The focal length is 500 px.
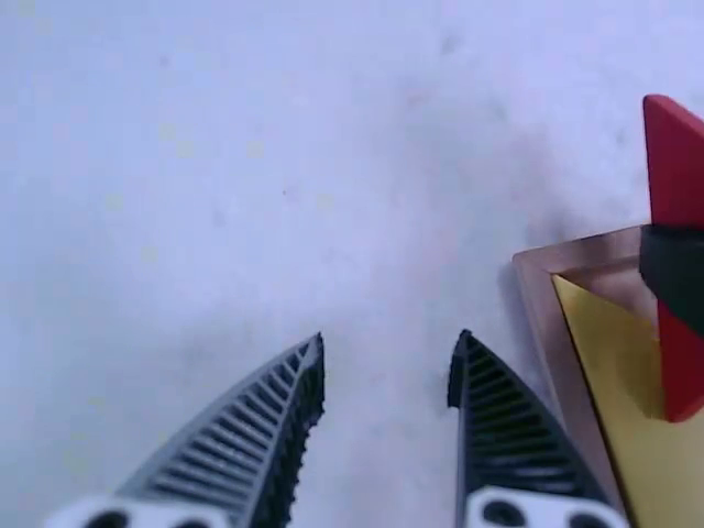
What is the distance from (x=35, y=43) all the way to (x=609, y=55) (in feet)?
0.713

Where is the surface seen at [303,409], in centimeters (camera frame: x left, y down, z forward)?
(0.8, 3.4, 11.2)

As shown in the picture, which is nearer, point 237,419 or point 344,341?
point 237,419

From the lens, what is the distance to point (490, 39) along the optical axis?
0.587ft

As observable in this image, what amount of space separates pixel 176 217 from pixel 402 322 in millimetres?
88

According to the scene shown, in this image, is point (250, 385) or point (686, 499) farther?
point (686, 499)

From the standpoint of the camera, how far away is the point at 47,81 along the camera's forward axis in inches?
7.76

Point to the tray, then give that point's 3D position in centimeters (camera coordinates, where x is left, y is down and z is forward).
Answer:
(538, 295), at (-6.1, 1.2, 15.5)

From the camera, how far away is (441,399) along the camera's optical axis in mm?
158

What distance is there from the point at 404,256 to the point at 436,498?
76 millimetres

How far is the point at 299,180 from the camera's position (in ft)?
0.582

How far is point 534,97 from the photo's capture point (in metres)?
0.173

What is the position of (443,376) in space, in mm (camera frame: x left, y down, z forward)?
(-33, 38, 159)

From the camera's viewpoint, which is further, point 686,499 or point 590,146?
point 590,146

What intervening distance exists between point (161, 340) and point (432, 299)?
0.094 m

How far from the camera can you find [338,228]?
0.566 ft

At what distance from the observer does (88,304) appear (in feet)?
0.586

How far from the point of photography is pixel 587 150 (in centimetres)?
16.8
